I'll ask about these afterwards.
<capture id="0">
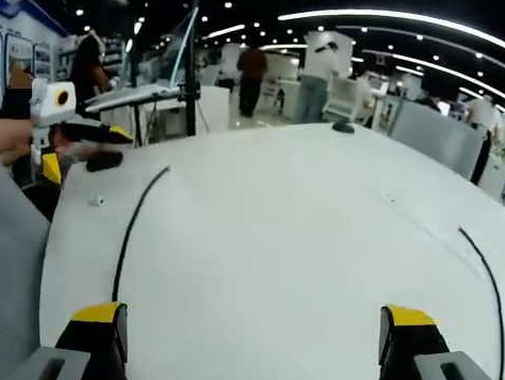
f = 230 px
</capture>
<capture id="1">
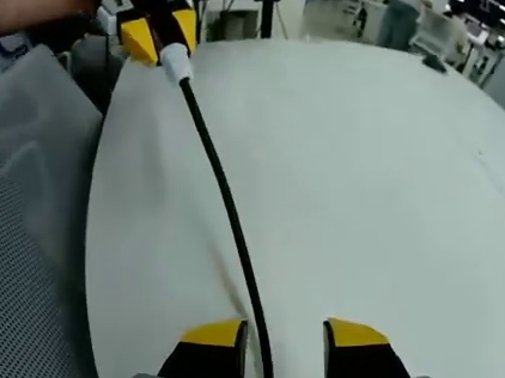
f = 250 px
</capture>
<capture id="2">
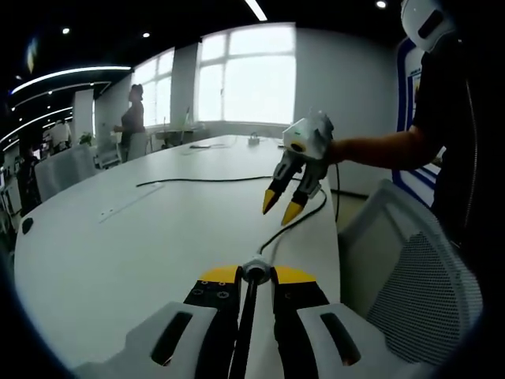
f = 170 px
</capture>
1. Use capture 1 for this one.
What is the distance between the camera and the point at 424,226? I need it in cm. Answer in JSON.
{"answer_cm": 22.2}
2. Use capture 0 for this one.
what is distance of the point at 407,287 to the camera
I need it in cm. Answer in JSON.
{"answer_cm": 22.0}
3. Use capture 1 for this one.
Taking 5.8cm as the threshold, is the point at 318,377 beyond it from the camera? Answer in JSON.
{"answer": true}
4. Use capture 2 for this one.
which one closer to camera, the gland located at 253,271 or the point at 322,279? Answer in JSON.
{"answer": "gland located at 253,271"}
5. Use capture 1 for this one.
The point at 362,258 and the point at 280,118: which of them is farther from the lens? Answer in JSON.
{"answer": "point at 280,118"}
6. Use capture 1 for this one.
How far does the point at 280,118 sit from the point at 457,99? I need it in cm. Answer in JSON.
{"answer_cm": 56.0}
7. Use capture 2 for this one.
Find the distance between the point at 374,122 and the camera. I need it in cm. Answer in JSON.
{"answer_cm": 175.7}
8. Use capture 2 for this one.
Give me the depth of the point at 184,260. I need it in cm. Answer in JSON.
{"answer_cm": 26.3}
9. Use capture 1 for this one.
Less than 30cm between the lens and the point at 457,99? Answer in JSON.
{"answer": false}
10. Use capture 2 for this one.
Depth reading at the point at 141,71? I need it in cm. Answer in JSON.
{"answer_cm": 259.5}
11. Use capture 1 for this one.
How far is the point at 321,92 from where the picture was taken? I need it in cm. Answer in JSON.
{"answer_cm": 39.1}
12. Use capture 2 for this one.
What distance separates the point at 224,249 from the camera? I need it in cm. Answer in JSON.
{"answer_cm": 30.1}
